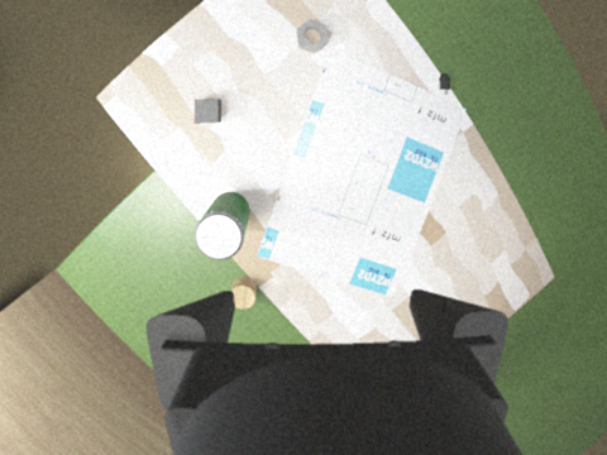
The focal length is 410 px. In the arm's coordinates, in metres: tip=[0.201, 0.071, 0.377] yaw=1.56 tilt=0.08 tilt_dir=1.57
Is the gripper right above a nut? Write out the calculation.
Nut: at (314, 27)
Where the gripper would land: (286, 178)
Gap right in the image ≈ 0.036 m
Gap up in the image ≈ 0.199 m
Image right, in the arm's axes = (cos(yaw), sin(yaw)) = (cos(1.56), sin(1.56)) = (0.011, 1.000)
Image up, in the arm's axes = (-sin(yaw), cos(yaw)) = (-1.000, 0.011)
Move = gap right · image right + gap up · image up = 0.036 · (0.011, 1.000) + 0.199 · (-1.000, 0.011) = (-0.199, 0.038) m
Target = tip + move = (0.201, 0.071) + (-0.199, 0.038) = (0.002, 0.109) m
Length of the move = √((-0.199)² + 0.038²) = 0.203 m
Lined up (within 0.02 m)? 0.203 ≥ 0.02, so no
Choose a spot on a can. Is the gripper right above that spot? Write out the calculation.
Can: at (223, 226)
Where the gripper would land: (286, 178)
Gap right in the image ≈ -0.072 m
Gap up in the image ≈ -0.032 m
Image right, in the arm's axes = (cos(yaw), sin(yaw)) = (cos(1.56), sin(1.56)) = (0.011, 1.000)
Image up, in the arm's axes = (-sin(yaw), cos(yaw)) = (-1.000, 0.011)
Move = gap right · image right + gap up · image up = -0.072 · (0.011, 1.000) + (-0.032) · (-1.000, 0.011) = (0.031, -0.072) m
Target = tip + move = (0.201, 0.071) + (0.031, -0.072) = (0.232, -0.001) m
Length of the move = √(0.031² + (-0.072)²) = 0.078 m
Lined up (within 0.02 m)? 0.078 ≥ 0.02, so no
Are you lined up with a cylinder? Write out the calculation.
Cylinder: at (244, 292)
Where the gripper would land: (286, 178)
Gap right in the image ≈ -0.059 m
Gap up in the image ≈ -0.148 m
Image right, in the arm's axes = (cos(yaw), sin(yaw)) = (cos(1.56), sin(1.56)) = (0.011, 1.000)
Image up, in the arm's axes = (-sin(yaw), cos(yaw)) = (-1.000, 0.011)
Move = gap right · image right + gap up · image up = -0.059 · (0.011, 1.000) + (-0.148) · (-1.000, 0.011) = (0.147, -0.061) m
Target = tip + move = (0.201, 0.071) + (0.147, -0.061) = (0.348, 0.010) m
Length of the move = √(0.147² + (-0.061)²) = 0.159 m
Lined up (within 0.02 m)? 0.159 ≥ 0.02, so no
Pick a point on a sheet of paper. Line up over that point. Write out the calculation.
Sheet of paper: at (361, 176)
Where the gripper would land: (286, 178)
Gap right in the image ≈ 0.101 m
Gap up in the image ≈ 0.001 m
Image right, in the arm's axes = (cos(yaw), sin(yaw)) = (cos(1.56), sin(1.56)) = (0.011, 1.000)
Image up, in the arm's axes = (-sin(yaw), cos(yaw)) = (-1.000, 0.011)
Move = gap right · image right + gap up · image up = 0.101 · (0.011, 1.000) + 0.001 · (-1.000, 0.011) = (0.000, 0.101) m
Target = tip + move = (0.201, 0.071) + (0.000, 0.101) = (0.201, 0.172) m
Length of the move = √(0.000² + 0.101²) = 0.101 m
Already lined up (within 0.02 m)? 0.101 ≥ 0.02, so no
